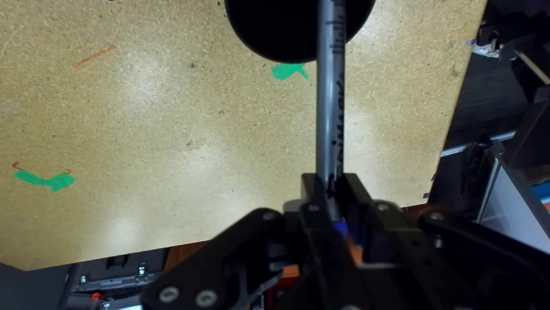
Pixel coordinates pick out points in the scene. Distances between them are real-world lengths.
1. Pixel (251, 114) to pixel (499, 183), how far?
Around 66.2 inches
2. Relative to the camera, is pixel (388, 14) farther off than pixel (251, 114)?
No
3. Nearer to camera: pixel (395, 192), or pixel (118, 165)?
Pixel (118, 165)
